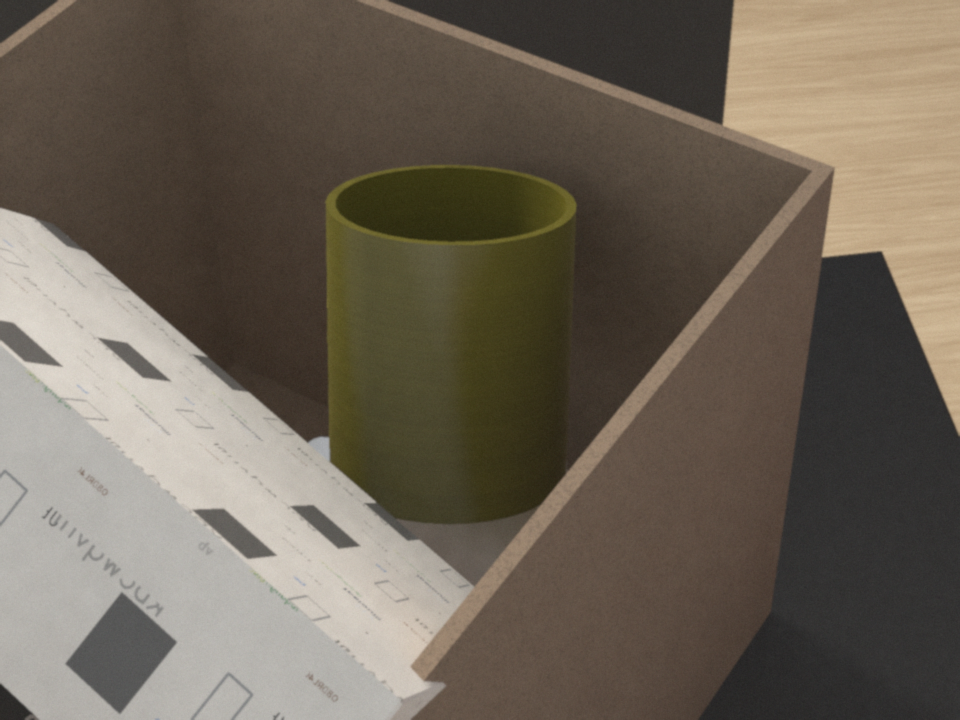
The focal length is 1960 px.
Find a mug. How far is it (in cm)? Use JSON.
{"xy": [450, 339], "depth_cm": 59.1}
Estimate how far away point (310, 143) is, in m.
0.722
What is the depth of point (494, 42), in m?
0.642
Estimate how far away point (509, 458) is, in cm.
61.3
